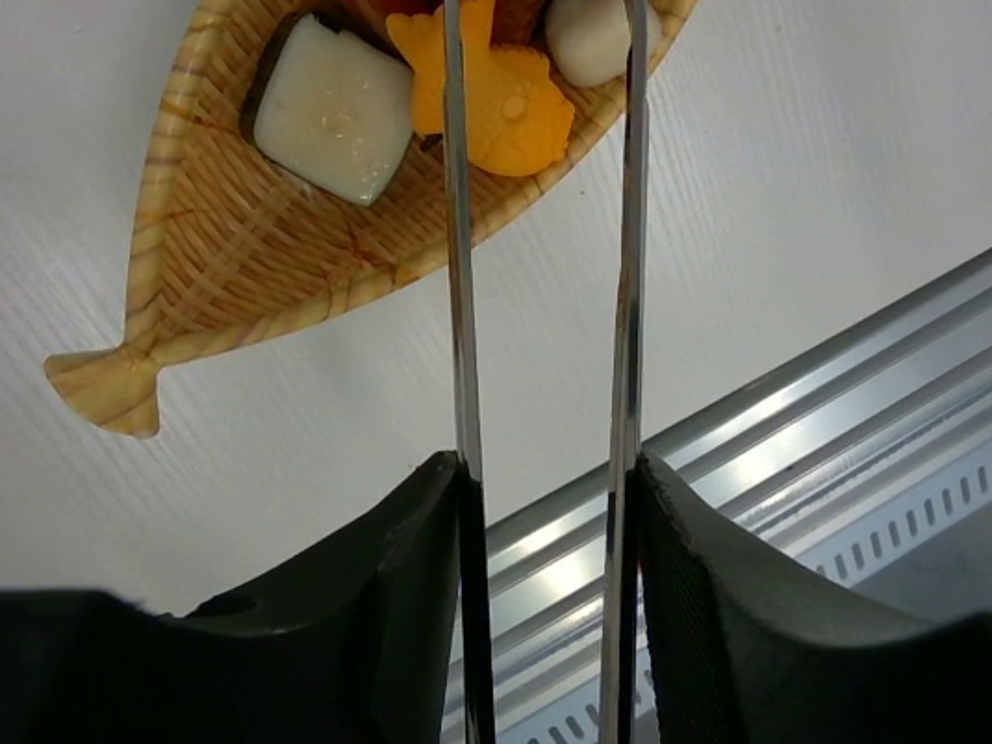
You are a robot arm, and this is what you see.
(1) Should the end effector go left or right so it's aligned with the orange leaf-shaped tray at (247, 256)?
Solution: left
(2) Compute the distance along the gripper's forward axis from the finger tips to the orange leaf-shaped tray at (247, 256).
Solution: 0.085 meters
